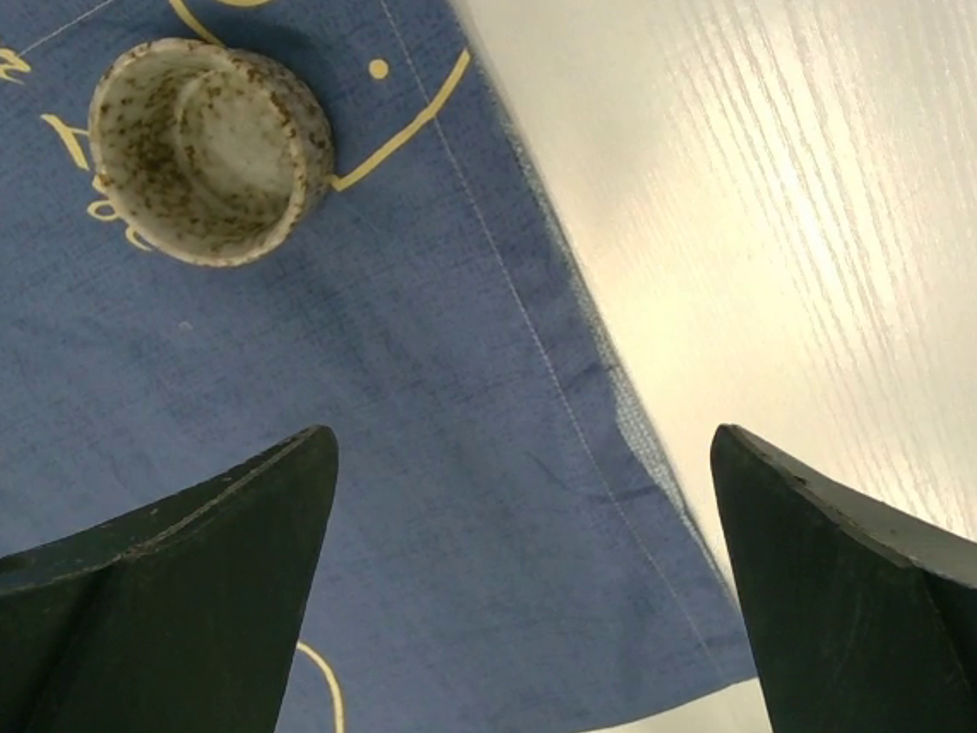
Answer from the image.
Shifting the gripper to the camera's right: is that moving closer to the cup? No
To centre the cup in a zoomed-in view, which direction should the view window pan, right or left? Left
